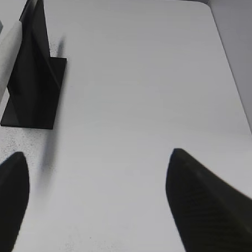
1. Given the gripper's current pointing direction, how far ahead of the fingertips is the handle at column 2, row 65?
178 mm
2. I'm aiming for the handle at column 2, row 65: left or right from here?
left
